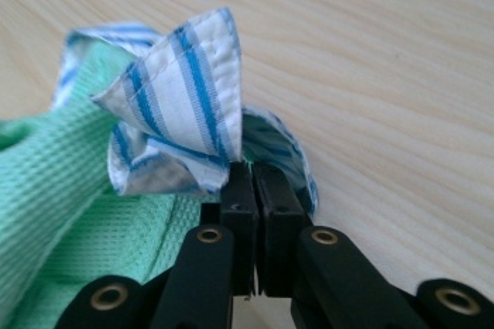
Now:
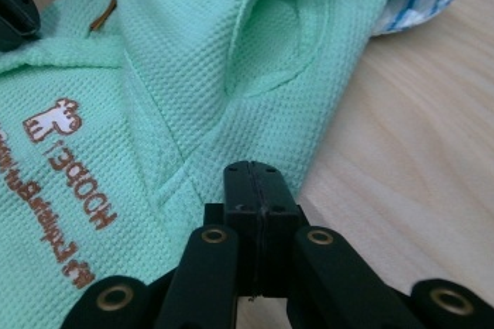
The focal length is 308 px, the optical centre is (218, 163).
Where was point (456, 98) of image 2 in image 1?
hidden
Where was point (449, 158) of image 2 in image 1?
hidden
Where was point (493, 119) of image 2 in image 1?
hidden
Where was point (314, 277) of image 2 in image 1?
on the gripper
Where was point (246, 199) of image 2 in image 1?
on the gripper
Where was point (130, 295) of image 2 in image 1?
on the gripper
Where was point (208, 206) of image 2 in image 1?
on the gripper
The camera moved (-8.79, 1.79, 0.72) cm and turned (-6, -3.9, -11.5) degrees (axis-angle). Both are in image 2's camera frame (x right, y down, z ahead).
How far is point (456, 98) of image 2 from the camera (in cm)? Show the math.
Same point in image 1: hidden, so can't triangulate
Depth: about 12.5 cm
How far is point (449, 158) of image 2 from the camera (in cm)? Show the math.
Same point in image 1: hidden, so can't triangulate
Depth: about 11.6 cm
